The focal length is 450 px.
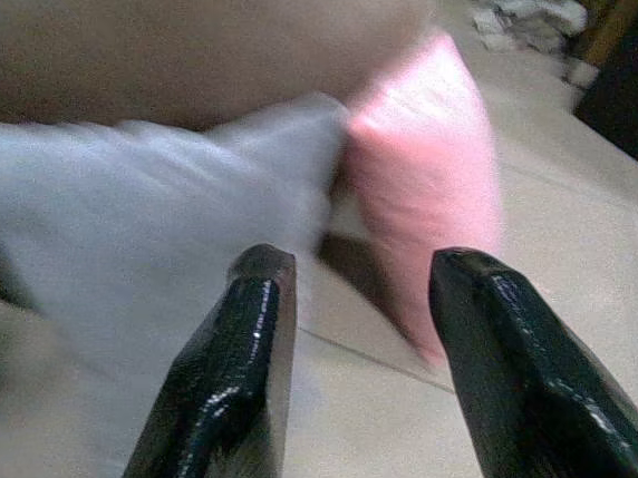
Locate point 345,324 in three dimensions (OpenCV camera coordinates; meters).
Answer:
(0.039, 0.128, 0.679)

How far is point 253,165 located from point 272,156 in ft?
0.06

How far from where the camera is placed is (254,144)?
0.33 meters

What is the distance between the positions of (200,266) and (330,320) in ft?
1.22

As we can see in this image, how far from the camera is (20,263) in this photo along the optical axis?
0.31 meters

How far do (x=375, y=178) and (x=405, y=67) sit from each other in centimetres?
15.5

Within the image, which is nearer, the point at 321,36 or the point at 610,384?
the point at 610,384

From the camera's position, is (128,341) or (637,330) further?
(637,330)

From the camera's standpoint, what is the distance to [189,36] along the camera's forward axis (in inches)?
15.33

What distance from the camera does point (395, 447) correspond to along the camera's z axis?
57.6 centimetres

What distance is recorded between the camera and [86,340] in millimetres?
352

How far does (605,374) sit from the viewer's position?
6.3cm

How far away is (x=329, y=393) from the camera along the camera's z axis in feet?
2.00

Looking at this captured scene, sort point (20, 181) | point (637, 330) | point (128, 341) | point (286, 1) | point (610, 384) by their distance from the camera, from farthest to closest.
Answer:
point (637, 330) → point (286, 1) → point (128, 341) → point (20, 181) → point (610, 384)

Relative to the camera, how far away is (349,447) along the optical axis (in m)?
0.57

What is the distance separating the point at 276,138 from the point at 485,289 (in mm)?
283

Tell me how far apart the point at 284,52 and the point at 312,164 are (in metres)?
0.13

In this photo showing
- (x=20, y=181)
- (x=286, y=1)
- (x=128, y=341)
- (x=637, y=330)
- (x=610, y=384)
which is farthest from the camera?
(x=637, y=330)

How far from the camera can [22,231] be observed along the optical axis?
0.29 metres

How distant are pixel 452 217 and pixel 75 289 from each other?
0.41 metres

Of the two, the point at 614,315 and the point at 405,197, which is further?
the point at 614,315

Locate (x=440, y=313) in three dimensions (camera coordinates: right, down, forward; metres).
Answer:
(0.025, 0.016, 0.096)

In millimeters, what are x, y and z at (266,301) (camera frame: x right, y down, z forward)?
(-8, 10, 71)
